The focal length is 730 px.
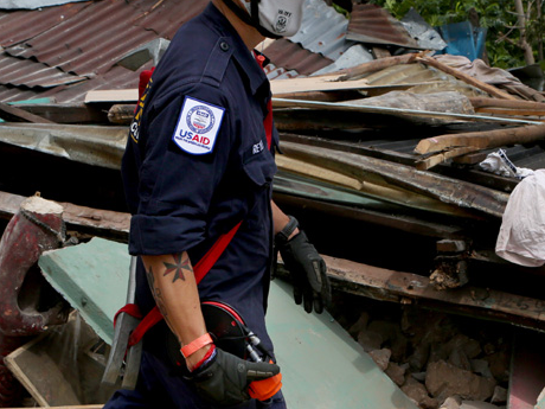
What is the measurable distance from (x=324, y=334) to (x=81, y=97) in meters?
3.32

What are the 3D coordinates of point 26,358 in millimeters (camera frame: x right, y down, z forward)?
(-1112, 705, 3647)

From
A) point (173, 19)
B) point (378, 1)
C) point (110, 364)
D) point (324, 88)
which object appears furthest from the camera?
point (378, 1)

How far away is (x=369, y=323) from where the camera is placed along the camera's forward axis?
156 inches

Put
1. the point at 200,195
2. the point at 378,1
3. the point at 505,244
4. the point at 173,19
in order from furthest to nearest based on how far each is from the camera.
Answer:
the point at 378,1 → the point at 173,19 → the point at 505,244 → the point at 200,195

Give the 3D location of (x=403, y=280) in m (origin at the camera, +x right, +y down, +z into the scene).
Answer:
(0.62, 0.36, 3.42)

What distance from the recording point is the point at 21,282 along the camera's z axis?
11.8ft

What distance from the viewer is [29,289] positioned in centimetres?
371

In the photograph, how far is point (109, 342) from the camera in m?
3.50

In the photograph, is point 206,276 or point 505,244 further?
point 505,244

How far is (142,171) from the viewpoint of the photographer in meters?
1.90

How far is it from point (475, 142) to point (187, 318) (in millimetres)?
1892

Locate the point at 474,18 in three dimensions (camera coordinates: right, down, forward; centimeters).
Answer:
(262, -243, 921)

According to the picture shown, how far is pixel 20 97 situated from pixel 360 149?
4.55 metres

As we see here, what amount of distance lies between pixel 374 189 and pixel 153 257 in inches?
65.6

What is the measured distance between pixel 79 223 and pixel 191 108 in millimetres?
2528

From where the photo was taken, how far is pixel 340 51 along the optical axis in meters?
7.72

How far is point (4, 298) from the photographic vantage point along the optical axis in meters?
3.57

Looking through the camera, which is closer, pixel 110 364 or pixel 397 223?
pixel 110 364

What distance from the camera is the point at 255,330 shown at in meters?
2.13

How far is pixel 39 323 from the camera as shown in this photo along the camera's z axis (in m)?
3.63

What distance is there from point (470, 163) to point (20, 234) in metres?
2.09

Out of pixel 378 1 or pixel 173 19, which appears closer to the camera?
pixel 173 19
